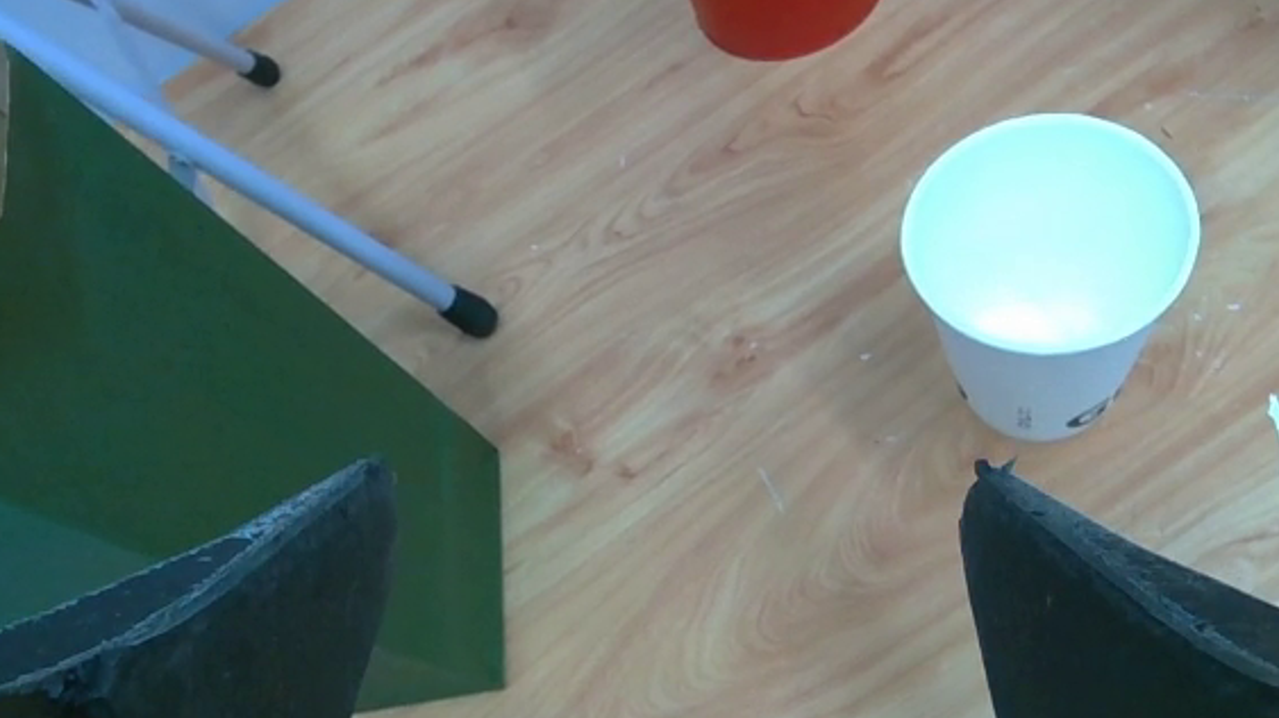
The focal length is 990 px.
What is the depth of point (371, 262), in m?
0.445
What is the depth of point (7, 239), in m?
0.213
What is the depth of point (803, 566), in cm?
39.7
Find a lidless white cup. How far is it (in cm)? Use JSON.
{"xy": [1048, 237], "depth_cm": 35.5}
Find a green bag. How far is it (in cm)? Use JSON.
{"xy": [30, 380], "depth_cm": 21.3}
